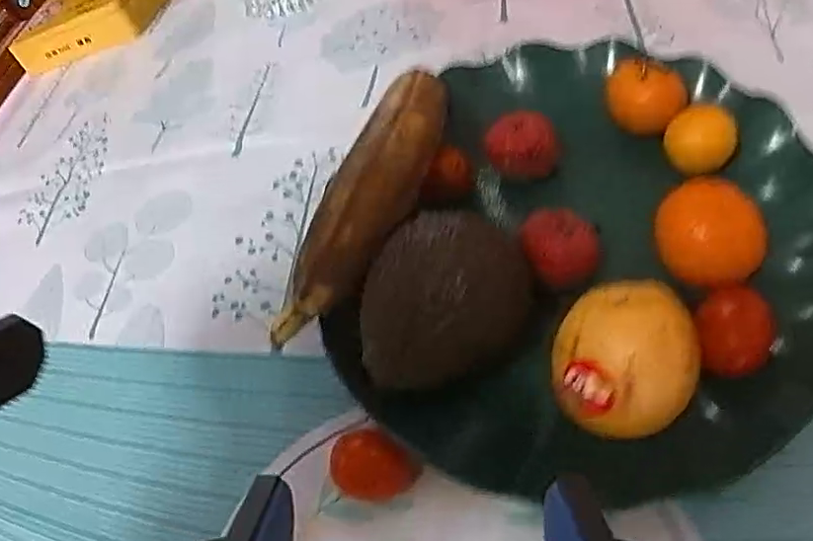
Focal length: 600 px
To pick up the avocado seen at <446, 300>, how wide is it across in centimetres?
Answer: 6.1
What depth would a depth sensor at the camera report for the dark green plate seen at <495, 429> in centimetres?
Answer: 22.1
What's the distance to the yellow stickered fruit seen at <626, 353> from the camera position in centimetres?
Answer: 17.9
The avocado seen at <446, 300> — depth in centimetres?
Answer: 20.4
